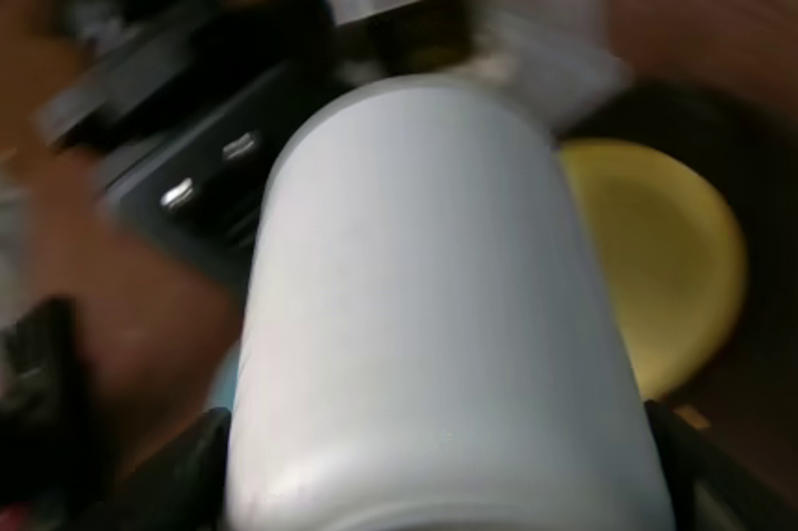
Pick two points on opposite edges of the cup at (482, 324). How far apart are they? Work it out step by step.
Real size ≈ 5.7 cm
Endpoints: (245, 324), (613, 324)
Size in pixels = 613 − 245 = 368 px
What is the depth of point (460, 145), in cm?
10.2
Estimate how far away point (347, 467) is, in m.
0.067
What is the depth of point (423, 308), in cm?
8.0
